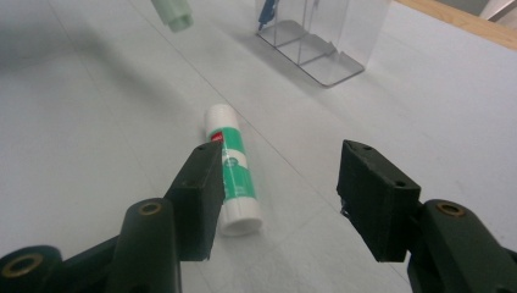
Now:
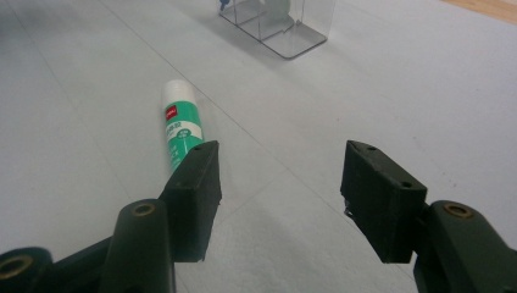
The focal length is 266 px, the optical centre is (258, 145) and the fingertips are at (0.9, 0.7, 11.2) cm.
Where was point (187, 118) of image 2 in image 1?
[234, 147]
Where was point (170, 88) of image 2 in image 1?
[215, 113]
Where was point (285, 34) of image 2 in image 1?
[324, 61]
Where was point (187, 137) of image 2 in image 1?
[234, 166]
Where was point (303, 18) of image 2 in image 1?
[341, 46]
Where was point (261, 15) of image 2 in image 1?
[300, 39]
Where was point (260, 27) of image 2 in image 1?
[299, 51]
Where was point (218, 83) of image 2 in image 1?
[258, 107]
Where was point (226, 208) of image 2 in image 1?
[268, 241]
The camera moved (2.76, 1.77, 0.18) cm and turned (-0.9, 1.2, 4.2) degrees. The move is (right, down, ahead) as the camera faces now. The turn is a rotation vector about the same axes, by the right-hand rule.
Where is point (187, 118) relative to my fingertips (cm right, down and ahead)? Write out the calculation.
Same point in image 1: (234, 147)
Lens distortion: small
Corrected for the turn = (234, 147) rotated by (0.9, -1.2, -4.2) degrees = (228, 145)
Parallax in x = 228 − 187 = 41 px
Pixels from centre = 228 − 258 = -30 px
Depth = (focal length × move right − pixels from centre × move ahead) ÷ parallax = (266 × 2.76 − (-30) × 0.18) ÷ 41 = (734.16 − (-5.4)) ÷ 41 = 739.56 ÷ 41 = 18.0 cm
Right of the camera = (x − centre x) × depth ÷ focal length = (187 − 258) × 18.0 ÷ 266 = -4.8 cm
Down from the camera = (y − centre y) × depth ÷ focal length = (118 − 145) × 18.0 ÷ 266 = -1.8 cm
Offset = (right, down, depth) − fingertips = (-4.8, -1.8, 18.0) − (0.9, 0.7, 11.2) = (-5.7, -2.5, 6.8) cm
Would the fingertips close on that exact spot? no
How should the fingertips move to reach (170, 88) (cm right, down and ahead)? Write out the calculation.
Same point in image 1: (215, 113)
Lens distortion: small
Corrected for the turn = (215, 113) rotated by (0.9, -1.2, -4.2) degrees = (207, 112)
Parallax in x = 207 − 170 = 37 px
Pixels from centre = 207 − 258 = -51 px
Depth = (focal length × move right − pixels from centre × move ahead) ÷ parallax = (266 × 2.76 − (-51) × 0.18) ÷ 37 = (734.16 − (-9.18)) ÷ 37 = 743.34 ÷ 37 = 20.1 cm
Right of the camera = (x − centre x) × depth ÷ focal length = (170 − 258) × 20.1 ÷ 266 = -6.6 cm
Down from the camera = (y − centre y) × depth ÷ focal length = (88 − 145) × 20.1 ÷ 266 = -4.3 cm
Offset = (right, down, depth) − fingertips = (-6.6, -4.3, 20.1) − (0.9, 0.7, 11.2) = (-7.5, -5.0, 8.9) cm
Would the fingertips close on that exact spot? no
